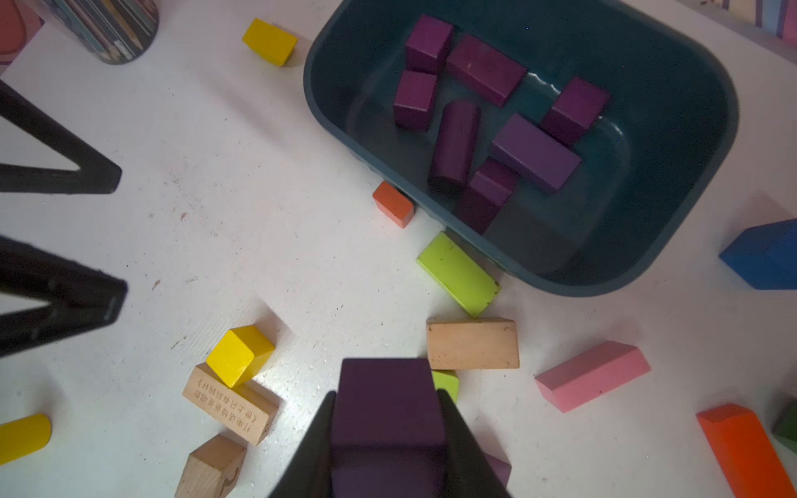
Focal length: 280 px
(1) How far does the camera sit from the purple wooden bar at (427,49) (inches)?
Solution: 8.6 inches.
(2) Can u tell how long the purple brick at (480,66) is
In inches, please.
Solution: 2.4 inches.
